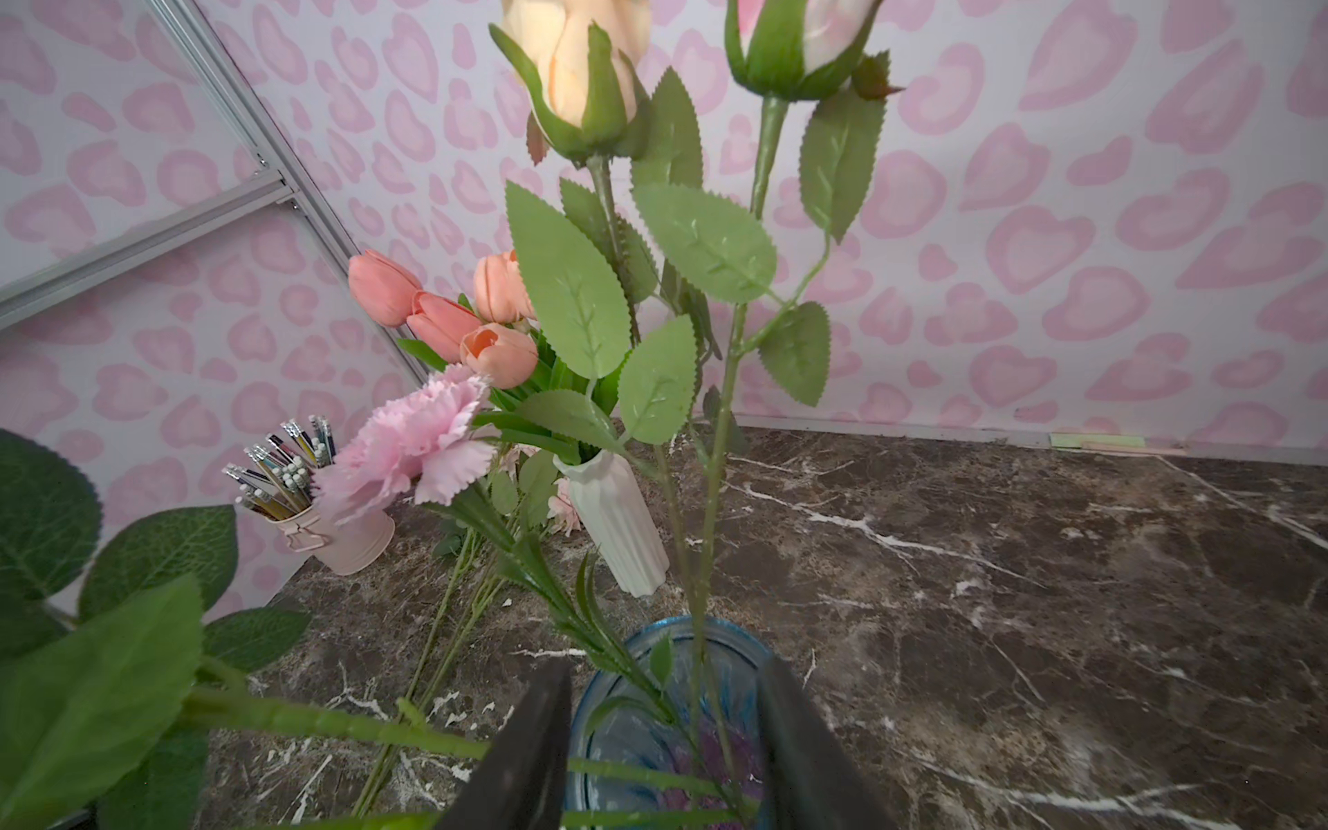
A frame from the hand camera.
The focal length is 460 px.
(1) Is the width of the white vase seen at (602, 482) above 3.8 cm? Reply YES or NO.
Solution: YES
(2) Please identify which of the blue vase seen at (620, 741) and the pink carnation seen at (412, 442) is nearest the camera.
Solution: the pink carnation
